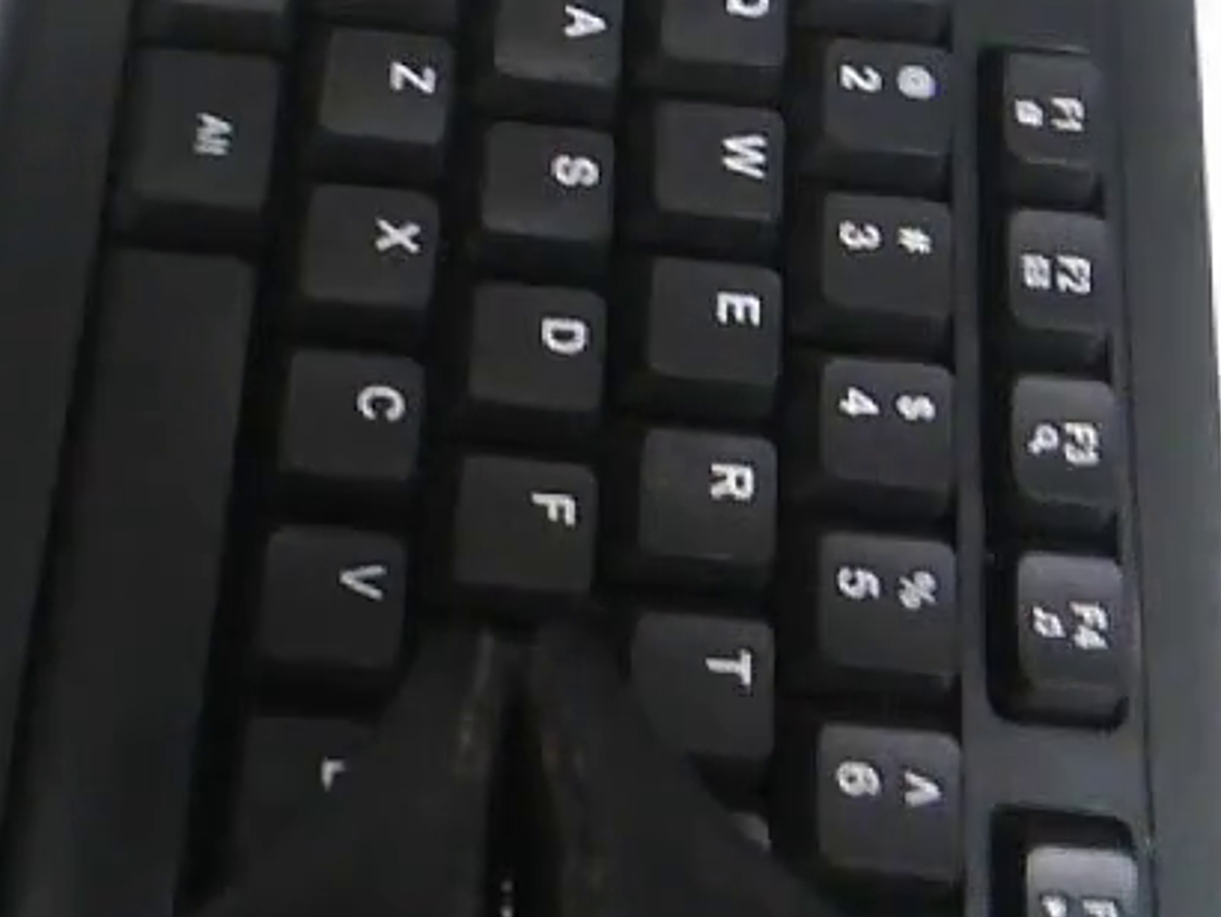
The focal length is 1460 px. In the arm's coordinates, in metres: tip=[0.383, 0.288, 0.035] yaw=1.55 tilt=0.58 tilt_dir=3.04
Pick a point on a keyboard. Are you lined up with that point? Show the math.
Keyboard: at (603, 183)
Spot straight below the gripper: (486, 799)
Offset right in the picture ≈ 0.012 m
Offset up in the picture ≈ 0.066 m
Picture right, in the arm's axes = (cos(yaw), sin(yaw)) = (cos(1.55), sin(1.55)) = (0.021, 1.000)
Picture up, in the arm's axes = (-sin(yaw), cos(yaw)) = (-1.000, 0.021)
Move = offset right · picture right + offset up · picture up = 0.012 · (0.021, 1.000) + 0.066 · (-1.000, 0.021) = (-0.066, 0.013) m
Target = tip + move = (0.383, 0.288) + (-0.066, 0.013) = (0.317, 0.301) m
Length of the move = √((-0.066)² + 0.013²) = 0.067 m
Lined up (within 0.02 m)? 0.067 ≥ 0.02, so no
